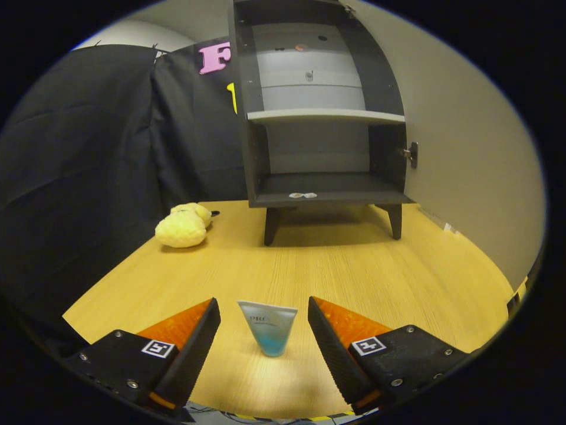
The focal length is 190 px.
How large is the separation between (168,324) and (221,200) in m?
0.893

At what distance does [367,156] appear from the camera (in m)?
0.580

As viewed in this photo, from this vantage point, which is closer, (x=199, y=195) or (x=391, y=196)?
(x=391, y=196)

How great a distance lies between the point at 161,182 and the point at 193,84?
0.667 metres

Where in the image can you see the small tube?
(269,327)

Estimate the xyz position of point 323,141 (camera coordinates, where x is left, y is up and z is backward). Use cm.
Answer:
(-13.6, 26.1, -57.9)

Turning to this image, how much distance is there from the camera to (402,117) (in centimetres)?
29.9

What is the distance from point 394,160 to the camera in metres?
0.404

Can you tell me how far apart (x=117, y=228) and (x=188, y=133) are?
25.10 inches

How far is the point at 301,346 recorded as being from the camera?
19.6 centimetres

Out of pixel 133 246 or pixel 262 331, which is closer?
pixel 262 331

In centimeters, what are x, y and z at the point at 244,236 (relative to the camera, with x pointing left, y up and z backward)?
(10.4, -7.5, -51.0)

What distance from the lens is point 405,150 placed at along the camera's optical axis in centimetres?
31.7

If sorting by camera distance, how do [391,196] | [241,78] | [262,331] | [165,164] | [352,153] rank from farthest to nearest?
[165,164] → [352,153] → [391,196] → [241,78] → [262,331]

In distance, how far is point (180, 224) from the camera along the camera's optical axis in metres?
0.438

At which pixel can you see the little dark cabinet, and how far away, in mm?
(323, 112), 324 mm

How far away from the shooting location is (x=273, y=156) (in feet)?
2.022

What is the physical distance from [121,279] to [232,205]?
1.786ft

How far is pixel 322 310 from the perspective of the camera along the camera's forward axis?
11.9 centimetres
